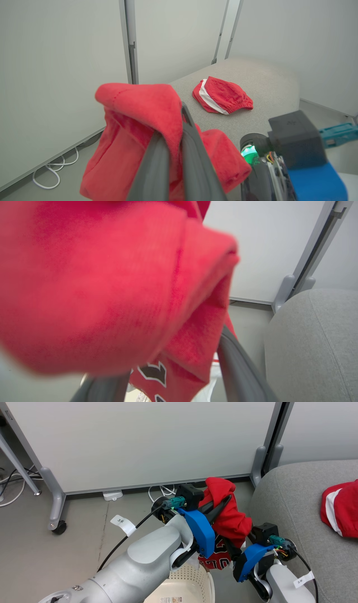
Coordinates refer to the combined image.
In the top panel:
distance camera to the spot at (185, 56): 112.1 centimetres
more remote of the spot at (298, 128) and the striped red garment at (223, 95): the striped red garment at (223, 95)
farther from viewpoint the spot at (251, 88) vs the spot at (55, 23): the spot at (251, 88)
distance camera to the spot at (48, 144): 55.3 centimetres
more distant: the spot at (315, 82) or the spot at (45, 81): the spot at (315, 82)
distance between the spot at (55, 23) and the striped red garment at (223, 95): 61.5 centimetres
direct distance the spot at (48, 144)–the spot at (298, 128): 80.8 centimetres
